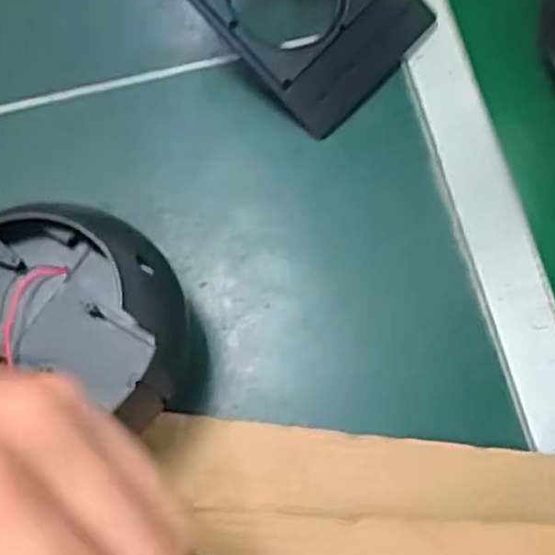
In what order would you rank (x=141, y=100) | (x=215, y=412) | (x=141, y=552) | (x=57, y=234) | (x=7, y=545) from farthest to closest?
(x=141, y=100) > (x=215, y=412) > (x=57, y=234) > (x=141, y=552) > (x=7, y=545)

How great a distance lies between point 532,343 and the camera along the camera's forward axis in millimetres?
416

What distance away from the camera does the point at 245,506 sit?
39.9 cm

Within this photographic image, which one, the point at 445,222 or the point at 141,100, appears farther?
the point at 141,100

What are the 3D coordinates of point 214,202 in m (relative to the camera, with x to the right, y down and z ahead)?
(-0.039, -0.047, 0.473)

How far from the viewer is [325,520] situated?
1.290ft

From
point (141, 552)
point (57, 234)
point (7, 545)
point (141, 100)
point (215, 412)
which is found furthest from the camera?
point (141, 100)

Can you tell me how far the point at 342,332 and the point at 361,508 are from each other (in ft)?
0.33

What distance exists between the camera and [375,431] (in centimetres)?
41.0

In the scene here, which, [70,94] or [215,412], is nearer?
[215,412]

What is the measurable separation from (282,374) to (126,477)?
0.24 meters

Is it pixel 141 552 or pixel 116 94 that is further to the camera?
pixel 116 94

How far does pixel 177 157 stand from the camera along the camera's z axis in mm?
489

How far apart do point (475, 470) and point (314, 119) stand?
0.24 m

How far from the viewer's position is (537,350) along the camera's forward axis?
16.33 inches

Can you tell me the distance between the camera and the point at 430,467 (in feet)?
1.30

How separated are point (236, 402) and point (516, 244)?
19.0 cm

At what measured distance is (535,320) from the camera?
41.8cm

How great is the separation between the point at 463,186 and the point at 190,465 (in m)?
0.24

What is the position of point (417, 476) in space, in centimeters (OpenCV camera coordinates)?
(7.6, 10.9, 39.5)

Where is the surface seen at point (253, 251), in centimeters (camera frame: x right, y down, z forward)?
(-1.4, -1.6, 45.2)

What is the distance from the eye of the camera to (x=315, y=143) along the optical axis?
47.0 centimetres

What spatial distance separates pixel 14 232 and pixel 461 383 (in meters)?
0.25
